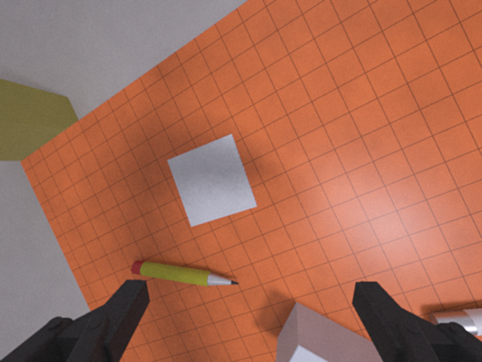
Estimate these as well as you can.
tool tip to the battery, distance please
A rough figure will do. Say it as you would aloud.
=> two hundred forty-seven millimetres
Identify whether the tile at (212, 181) is left or right of the gripper in the image.
=> left
In the gripper's own frame, what is the left/right and up/down move toward the spot at pixel (264, 139)? A rough figure will do. Say it as you would aloud.
=> right by eighteen millimetres and up by forty-nine millimetres
How far do I shift left or right to line up with the marker? A rough figure will do. Say it as you would aloud.
=> left by eighty-six millimetres
